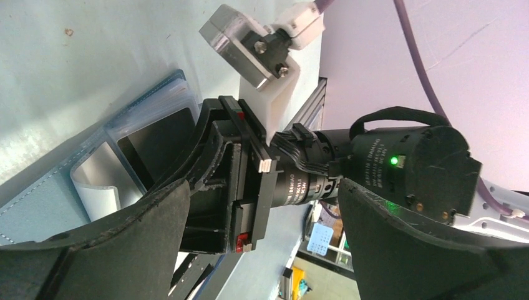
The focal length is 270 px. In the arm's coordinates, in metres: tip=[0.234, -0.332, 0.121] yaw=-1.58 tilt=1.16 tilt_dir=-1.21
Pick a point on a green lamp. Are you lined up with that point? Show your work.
Green lamp: pixel (392, 160)
Where the gripper would land, going straight down: (220, 171)
Error right in the image ≈ 0.040 m
Error up in the image ≈ 0.007 m
Image right, in the arm's axes = (cos(yaw), sin(yaw)) = (cos(-1.58), sin(-1.58)) = (-0.009, -1.000)
Image up, in the arm's axes = (-sin(yaw), cos(yaw)) = (1.000, -0.009)
Move = error right · image right + error up · image up = 0.040 · (-0.009, -1.000) + 0.007 · (1.000, -0.009) = (0.007, -0.040) m
New position = tip + move = (0.234, -0.332) + (0.007, -0.040) = (0.241, -0.372) m
Length of the move = √(0.007² + (-0.040)²) = 0.041 m
Lined up (within 0.02 m)? 0.041 ≥ 0.02, so no
